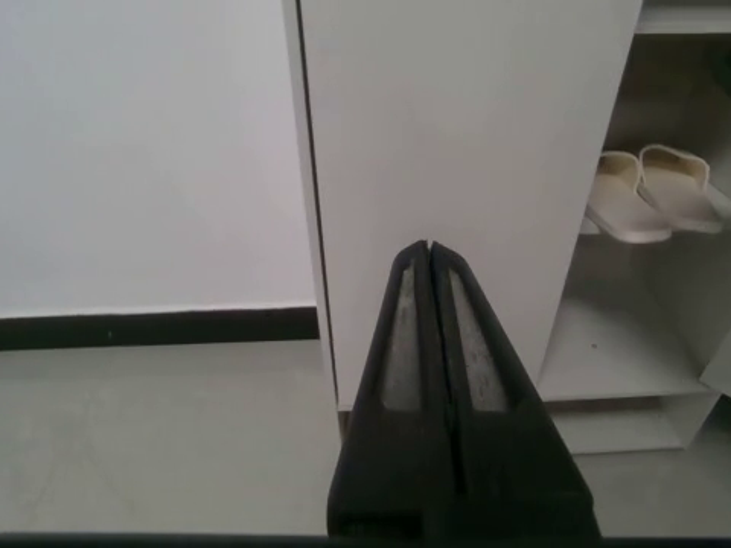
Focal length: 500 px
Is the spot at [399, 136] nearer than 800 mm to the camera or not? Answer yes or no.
Yes

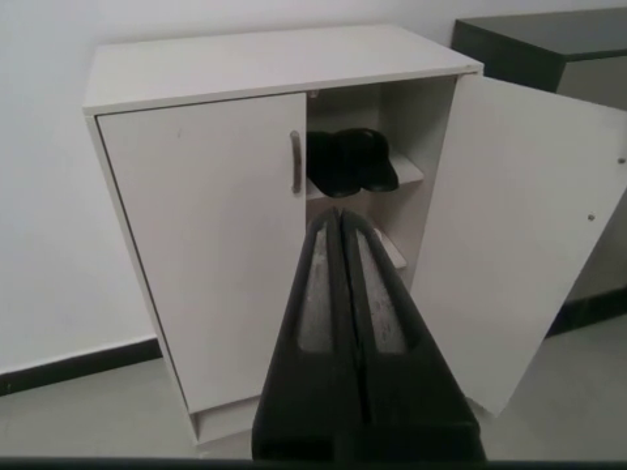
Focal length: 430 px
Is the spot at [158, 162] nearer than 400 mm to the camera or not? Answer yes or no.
No

